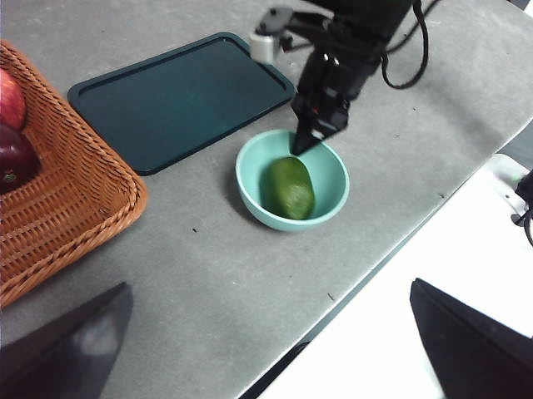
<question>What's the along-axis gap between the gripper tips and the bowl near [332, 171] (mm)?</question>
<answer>310 millimetres or so.</answer>
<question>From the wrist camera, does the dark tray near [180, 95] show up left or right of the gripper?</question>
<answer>That's left.</answer>
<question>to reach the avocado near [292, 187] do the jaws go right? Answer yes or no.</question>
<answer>yes</answer>
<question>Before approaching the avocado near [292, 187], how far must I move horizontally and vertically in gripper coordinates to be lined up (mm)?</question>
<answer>Go 20 millimetres right and 56 millimetres down.</answer>
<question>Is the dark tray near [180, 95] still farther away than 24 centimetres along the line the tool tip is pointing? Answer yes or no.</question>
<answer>yes</answer>
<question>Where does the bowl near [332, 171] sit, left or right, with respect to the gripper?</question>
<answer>Easy: right.</answer>
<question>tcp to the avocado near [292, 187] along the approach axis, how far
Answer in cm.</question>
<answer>Roughly 27.3 centimetres ahead of the tips.</answer>
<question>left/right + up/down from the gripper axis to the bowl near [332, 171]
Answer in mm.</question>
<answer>The gripper should go 67 millimetres right and 50 millimetres down.</answer>
